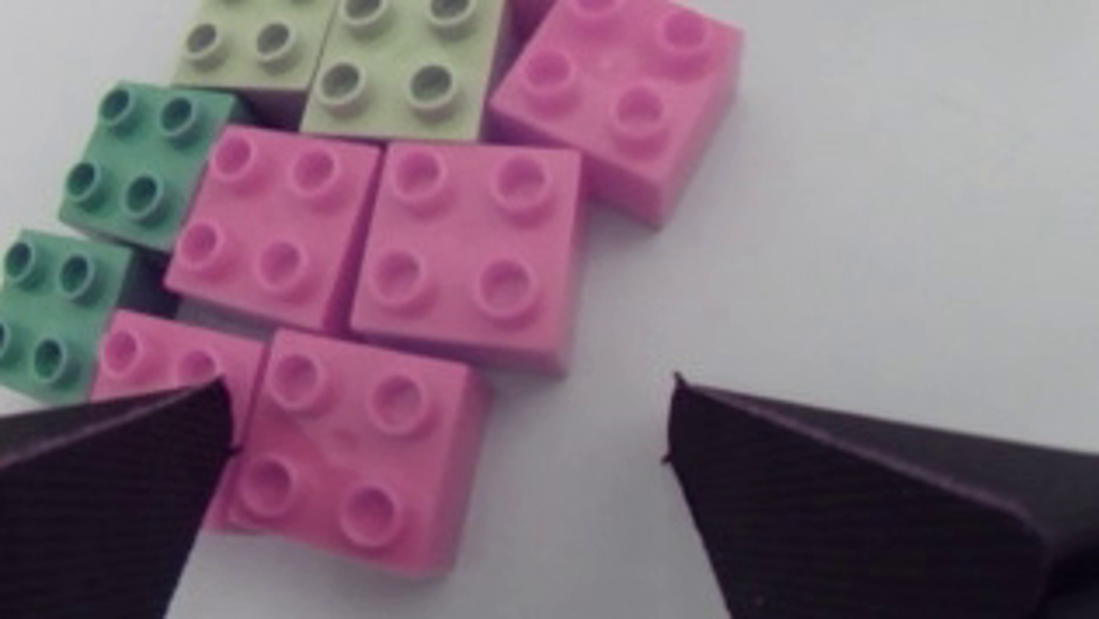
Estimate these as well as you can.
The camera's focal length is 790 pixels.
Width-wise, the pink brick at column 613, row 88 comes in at 3.2 centimeters.
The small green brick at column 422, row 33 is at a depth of 13.4 centimeters.
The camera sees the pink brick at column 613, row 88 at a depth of 12.1 centimeters.
